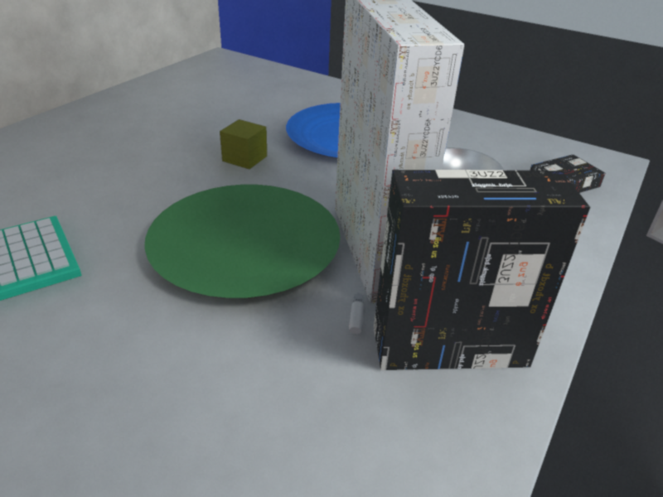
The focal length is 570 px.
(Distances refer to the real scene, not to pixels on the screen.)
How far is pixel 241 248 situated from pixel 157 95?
0.549 meters

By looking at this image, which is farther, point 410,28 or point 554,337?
point 554,337

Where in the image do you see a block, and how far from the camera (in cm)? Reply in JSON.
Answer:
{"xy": [244, 143], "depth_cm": 87.6}

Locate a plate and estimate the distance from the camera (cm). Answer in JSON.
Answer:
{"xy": [242, 241], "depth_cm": 74.0}

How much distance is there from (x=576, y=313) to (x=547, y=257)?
0.198 metres

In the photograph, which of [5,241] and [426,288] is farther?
[5,241]

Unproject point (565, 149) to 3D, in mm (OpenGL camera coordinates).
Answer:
(415, 175, -1002)

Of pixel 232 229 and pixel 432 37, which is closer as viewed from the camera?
pixel 432 37

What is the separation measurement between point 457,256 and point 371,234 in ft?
0.484

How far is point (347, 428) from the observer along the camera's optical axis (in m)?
0.522

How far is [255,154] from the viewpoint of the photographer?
903 millimetres

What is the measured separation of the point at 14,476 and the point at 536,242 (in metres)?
0.484

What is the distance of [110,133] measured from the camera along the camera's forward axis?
0.981 m

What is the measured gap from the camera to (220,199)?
805mm

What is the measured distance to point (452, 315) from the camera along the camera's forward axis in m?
0.537

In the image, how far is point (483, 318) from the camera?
21.33 inches

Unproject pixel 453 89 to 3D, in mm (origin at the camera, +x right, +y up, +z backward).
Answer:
(111, 145, -515)

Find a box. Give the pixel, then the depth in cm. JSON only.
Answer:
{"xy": [389, 115], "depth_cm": 52.3}

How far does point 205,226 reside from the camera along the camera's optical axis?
0.763 metres

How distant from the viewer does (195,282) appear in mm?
657
